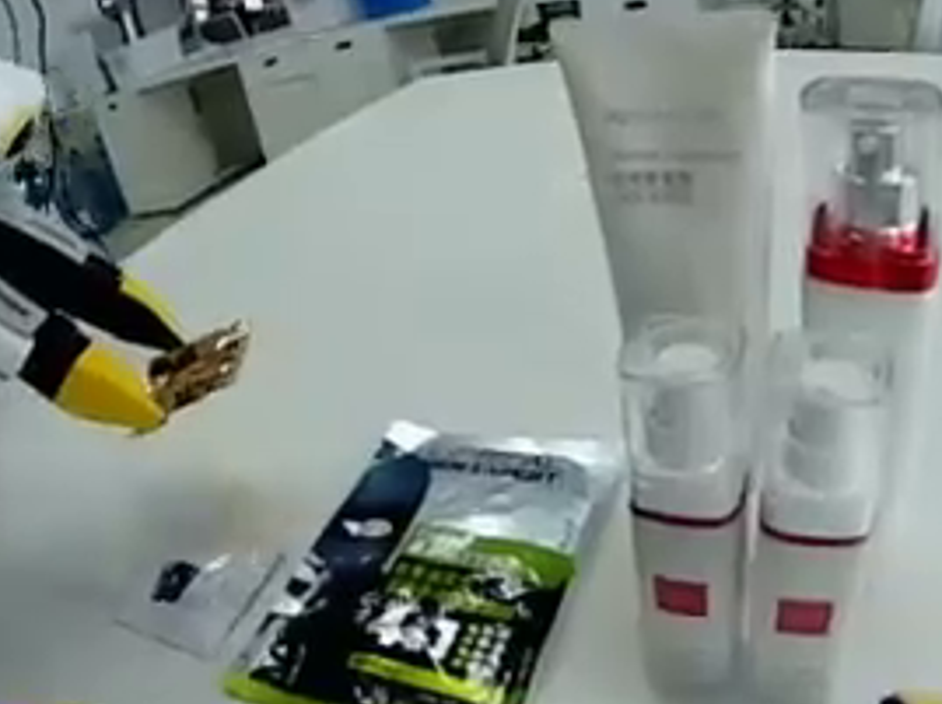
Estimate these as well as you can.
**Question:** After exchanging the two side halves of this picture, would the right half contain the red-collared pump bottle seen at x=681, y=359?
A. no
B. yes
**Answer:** A.

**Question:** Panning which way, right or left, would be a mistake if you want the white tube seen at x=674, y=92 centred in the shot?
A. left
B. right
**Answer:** A.

